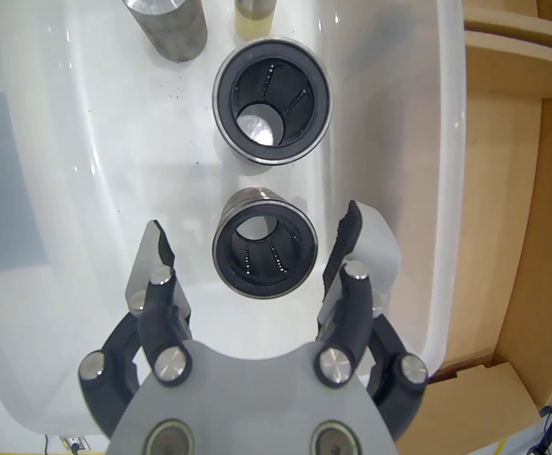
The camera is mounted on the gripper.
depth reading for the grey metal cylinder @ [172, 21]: 9.3cm
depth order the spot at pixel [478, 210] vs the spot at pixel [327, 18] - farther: the spot at pixel [478, 210]
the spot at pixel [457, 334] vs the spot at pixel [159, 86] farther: the spot at pixel [457, 334]
